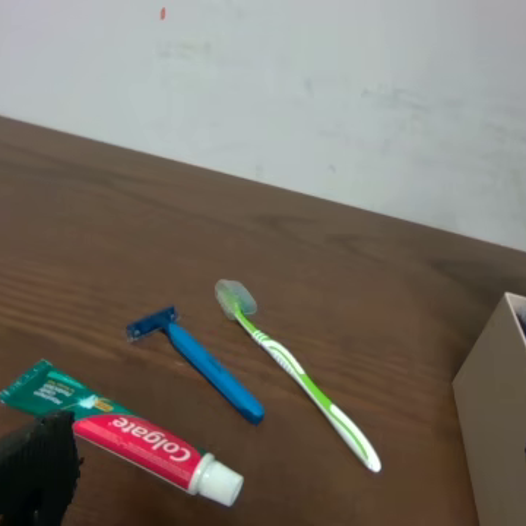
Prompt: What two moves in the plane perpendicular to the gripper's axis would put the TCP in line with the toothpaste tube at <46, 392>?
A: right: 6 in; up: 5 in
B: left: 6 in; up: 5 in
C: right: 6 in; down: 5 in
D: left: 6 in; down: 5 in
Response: D

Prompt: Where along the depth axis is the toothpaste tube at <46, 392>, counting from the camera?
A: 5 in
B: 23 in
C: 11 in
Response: C

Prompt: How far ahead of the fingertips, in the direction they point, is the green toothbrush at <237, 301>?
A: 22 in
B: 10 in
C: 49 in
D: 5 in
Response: B

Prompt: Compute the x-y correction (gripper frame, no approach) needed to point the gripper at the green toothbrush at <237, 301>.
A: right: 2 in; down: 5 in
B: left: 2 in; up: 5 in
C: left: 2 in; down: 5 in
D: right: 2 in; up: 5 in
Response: C

